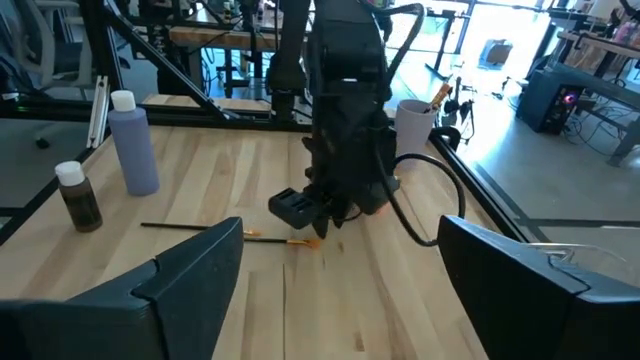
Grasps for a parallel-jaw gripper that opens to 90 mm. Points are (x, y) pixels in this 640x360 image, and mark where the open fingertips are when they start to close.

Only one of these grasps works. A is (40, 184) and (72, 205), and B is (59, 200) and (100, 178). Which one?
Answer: B

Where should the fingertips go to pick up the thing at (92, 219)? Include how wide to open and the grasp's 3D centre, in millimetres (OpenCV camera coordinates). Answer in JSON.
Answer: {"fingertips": [[50, 193], [99, 180]], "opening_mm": 53, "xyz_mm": [-316, 13, 419]}

